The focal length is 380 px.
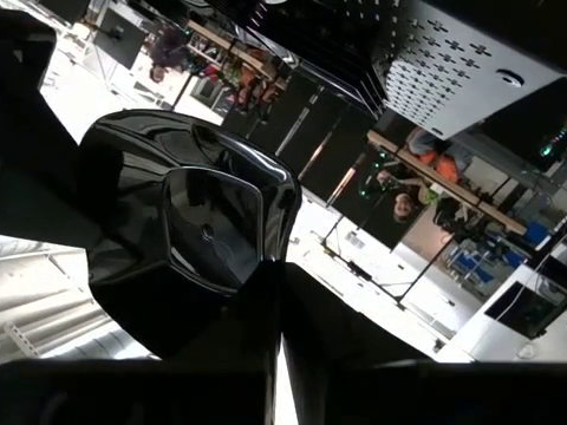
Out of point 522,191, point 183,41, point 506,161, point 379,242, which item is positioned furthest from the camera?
point 379,242

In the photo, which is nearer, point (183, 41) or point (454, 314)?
point (183, 41)

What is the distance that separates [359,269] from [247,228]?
403.5cm

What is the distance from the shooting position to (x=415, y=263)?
3963mm

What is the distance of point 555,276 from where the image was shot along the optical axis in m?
3.049

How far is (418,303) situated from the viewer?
13.940ft

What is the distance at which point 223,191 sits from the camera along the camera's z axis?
0.117 m

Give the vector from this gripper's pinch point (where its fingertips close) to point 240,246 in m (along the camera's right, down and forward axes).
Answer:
(-0.014, -0.010, 0.007)

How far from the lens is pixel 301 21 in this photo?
0.180m

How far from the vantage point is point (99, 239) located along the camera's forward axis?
12.7 cm

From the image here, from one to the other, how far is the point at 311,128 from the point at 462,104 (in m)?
4.210

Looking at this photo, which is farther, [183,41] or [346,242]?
[346,242]

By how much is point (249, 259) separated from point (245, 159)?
0.099ft

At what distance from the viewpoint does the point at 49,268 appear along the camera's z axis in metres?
2.664

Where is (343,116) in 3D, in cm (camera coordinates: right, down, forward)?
(63.5, -104.2, 422.6)

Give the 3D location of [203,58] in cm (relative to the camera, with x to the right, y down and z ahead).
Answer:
(-75.1, -144.4, 353.3)

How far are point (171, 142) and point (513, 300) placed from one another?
354.8 centimetres

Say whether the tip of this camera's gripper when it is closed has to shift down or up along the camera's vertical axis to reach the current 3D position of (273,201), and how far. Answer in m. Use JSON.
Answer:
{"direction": "up", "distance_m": 0.023}

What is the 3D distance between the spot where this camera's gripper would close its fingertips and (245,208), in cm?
2.5

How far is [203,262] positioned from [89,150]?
0.056 m

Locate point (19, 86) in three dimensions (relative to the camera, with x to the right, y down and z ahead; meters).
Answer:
(-0.093, -0.045, 0.127)

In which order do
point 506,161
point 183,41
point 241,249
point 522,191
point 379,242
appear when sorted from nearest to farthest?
point 241,249 < point 506,161 < point 522,191 < point 183,41 < point 379,242

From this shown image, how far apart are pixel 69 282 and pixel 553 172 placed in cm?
336.9

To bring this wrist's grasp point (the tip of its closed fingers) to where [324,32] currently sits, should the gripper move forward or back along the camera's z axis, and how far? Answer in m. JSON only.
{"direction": "forward", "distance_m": 0.064}

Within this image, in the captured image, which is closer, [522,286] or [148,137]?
[148,137]

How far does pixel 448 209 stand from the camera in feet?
10.822

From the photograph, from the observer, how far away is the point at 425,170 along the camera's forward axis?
9.305 feet
